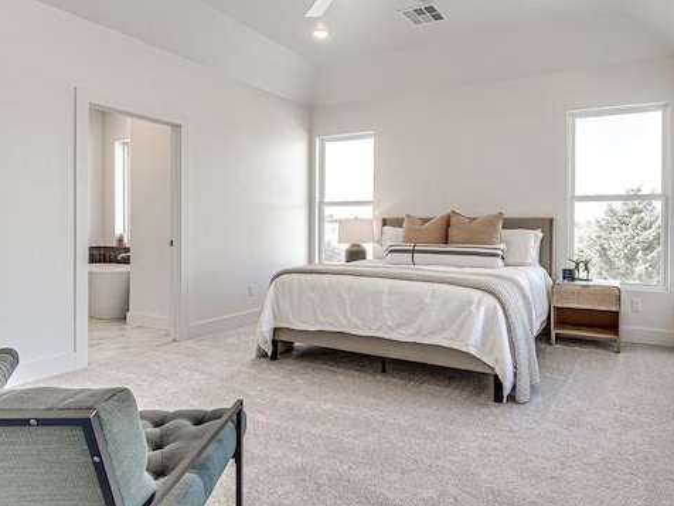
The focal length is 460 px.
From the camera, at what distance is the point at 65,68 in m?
3.65

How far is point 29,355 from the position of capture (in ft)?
11.3

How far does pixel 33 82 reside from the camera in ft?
11.4

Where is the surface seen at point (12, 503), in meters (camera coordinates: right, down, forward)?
(-0.56, 0.44, 0.84)

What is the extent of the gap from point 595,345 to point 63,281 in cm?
447

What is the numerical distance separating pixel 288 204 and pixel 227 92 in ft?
4.76

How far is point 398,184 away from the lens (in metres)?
5.51

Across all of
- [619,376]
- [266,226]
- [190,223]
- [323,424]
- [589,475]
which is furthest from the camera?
[266,226]

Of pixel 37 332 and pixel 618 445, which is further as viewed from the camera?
pixel 37 332

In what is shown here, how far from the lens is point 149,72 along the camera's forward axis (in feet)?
13.9

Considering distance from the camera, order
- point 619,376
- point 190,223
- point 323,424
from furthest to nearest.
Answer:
1. point 190,223
2. point 619,376
3. point 323,424

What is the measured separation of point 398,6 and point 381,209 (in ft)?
7.38

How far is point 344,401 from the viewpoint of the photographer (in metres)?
2.78

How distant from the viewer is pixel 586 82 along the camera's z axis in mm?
4364

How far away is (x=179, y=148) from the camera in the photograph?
4.57 meters

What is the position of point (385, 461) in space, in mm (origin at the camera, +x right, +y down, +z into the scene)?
(222, 932, 2019)

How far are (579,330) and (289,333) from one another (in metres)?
2.57

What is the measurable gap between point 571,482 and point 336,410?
4.26 ft

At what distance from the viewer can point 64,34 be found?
3636 millimetres

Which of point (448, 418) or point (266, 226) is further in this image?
point (266, 226)

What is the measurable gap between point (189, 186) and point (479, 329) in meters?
3.15

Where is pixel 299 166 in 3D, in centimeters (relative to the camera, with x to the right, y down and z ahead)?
(-45, -109, 601)

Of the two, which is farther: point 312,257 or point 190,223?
point 312,257
